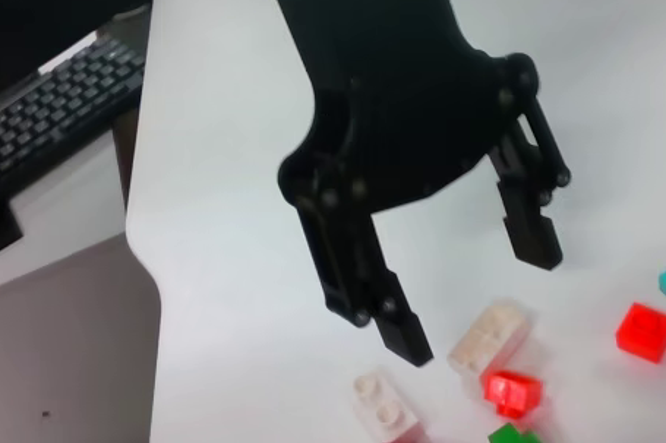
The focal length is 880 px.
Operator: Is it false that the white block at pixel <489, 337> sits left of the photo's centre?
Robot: yes
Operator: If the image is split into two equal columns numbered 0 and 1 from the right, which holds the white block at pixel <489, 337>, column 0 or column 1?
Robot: column 0
